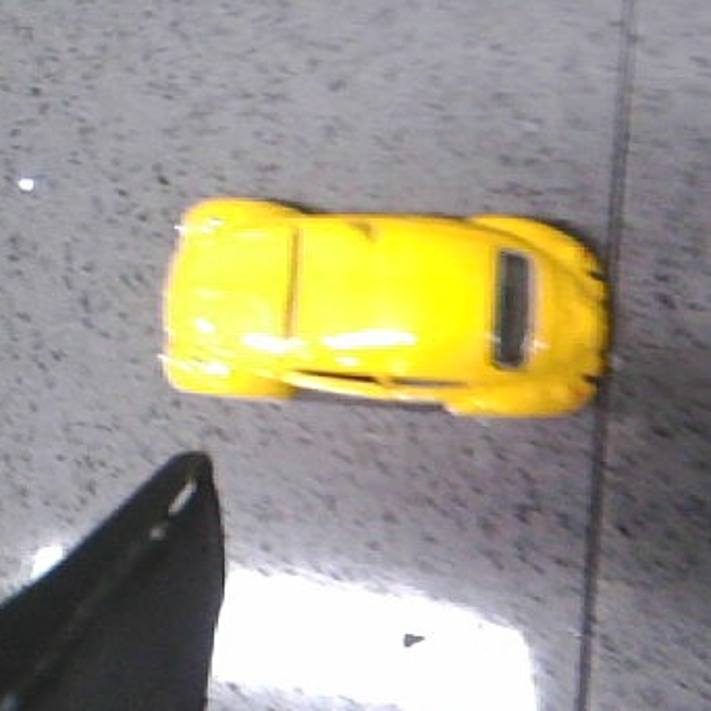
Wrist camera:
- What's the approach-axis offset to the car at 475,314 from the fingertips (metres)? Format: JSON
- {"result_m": 0.103}
